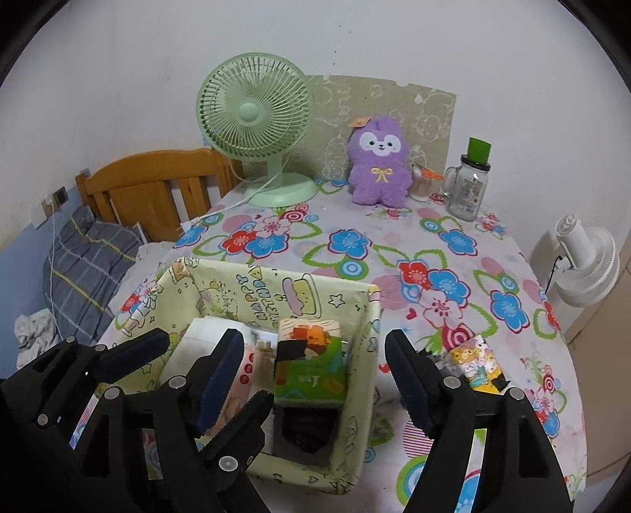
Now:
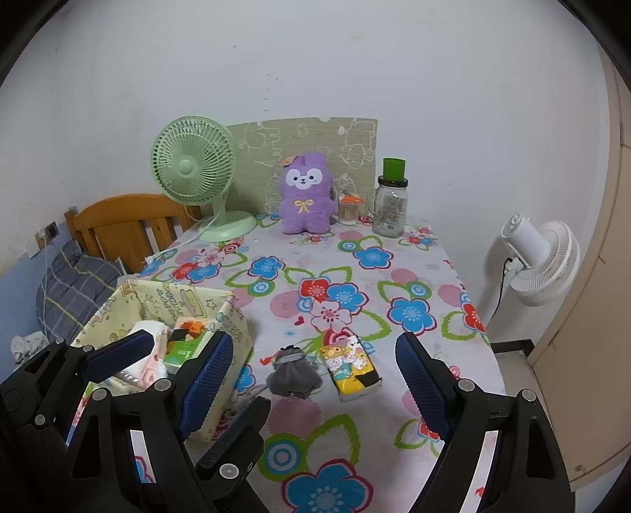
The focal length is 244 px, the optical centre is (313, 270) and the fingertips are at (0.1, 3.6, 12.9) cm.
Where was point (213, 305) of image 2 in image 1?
[339, 302]
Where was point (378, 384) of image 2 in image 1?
[508, 388]
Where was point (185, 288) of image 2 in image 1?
[293, 276]
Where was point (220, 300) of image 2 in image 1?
[355, 296]
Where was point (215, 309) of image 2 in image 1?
[341, 308]
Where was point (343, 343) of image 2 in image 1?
[471, 344]
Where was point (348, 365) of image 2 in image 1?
[482, 369]
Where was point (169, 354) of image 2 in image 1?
[285, 384]
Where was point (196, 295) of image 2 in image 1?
[314, 288]
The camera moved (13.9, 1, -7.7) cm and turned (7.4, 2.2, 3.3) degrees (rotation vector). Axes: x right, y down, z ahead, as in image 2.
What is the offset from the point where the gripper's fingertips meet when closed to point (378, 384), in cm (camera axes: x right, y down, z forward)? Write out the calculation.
Same point in image 1: (508, 388)
Lens distortion: too large to triangulate
Depth ≈ 25.1 cm
Right of the camera ≈ 7.5 cm
Down from the camera ≈ 13.1 cm
From the fingertips = (right, down, depth) - fingertips = (7.5, 13.1, 25.1) - (0.1, 3.6, 12.9) = (7.4, 9.5, 12.2) cm
Between the fingers? no
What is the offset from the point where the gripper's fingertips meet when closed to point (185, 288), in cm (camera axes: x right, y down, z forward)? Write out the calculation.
Same point in image 1: (293, 276)
Lens distortion: too large to triangulate
Depth ≈ 27.8 cm
Right of the camera ≈ -16.3 cm
Down from the camera ≈ 2.3 cm
From the fingertips = (right, down, depth) - fingertips = (-16.3, 2.3, 27.8) - (0.1, 3.6, 12.9) = (-16.4, -1.3, 14.9) cm
Between the fingers? no
